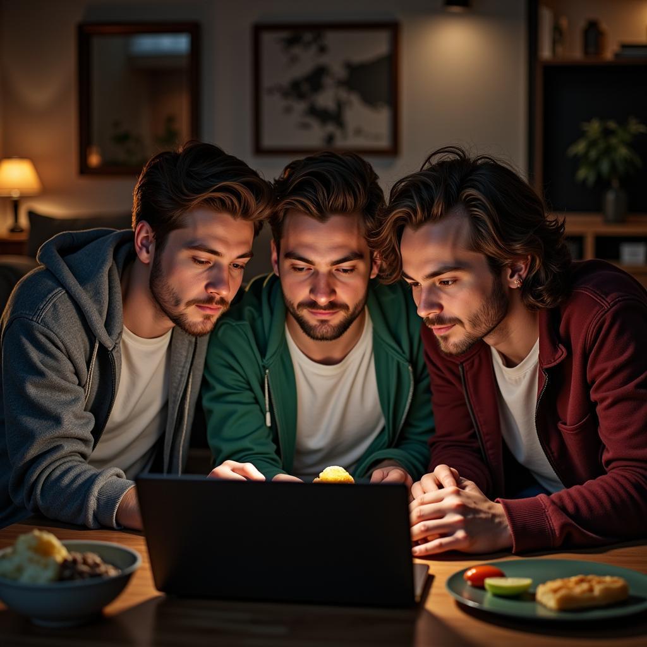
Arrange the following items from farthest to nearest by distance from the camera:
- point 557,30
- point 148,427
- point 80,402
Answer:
point 557,30 > point 148,427 > point 80,402

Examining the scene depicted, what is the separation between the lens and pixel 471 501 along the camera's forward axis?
1435 mm

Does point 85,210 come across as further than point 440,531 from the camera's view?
Yes

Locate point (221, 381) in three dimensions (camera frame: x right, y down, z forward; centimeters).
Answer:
(-24, 14, 209)

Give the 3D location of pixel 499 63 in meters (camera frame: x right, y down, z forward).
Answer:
(1.09, -1.62, 5.56)

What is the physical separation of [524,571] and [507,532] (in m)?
0.14

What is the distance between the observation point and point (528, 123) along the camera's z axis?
5.54 meters

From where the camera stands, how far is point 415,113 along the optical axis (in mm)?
5629

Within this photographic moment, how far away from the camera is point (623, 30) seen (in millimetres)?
5535

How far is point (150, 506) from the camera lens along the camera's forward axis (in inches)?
46.4

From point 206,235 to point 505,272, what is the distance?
65 centimetres

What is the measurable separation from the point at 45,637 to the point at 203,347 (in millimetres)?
1068

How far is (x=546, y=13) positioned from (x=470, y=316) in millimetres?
4153

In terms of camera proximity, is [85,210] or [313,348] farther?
[85,210]

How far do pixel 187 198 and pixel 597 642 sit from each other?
1.28 m

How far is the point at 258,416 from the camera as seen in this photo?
2.05m

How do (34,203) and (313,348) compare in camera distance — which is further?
(34,203)

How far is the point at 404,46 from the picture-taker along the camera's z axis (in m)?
5.59

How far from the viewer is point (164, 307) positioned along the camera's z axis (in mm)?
1997

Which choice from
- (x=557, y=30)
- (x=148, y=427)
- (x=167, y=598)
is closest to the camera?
(x=167, y=598)

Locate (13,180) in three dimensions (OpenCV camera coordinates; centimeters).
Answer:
(-196, -90, 565)

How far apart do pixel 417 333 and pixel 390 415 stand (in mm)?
207

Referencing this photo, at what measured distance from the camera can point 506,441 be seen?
1.96 meters
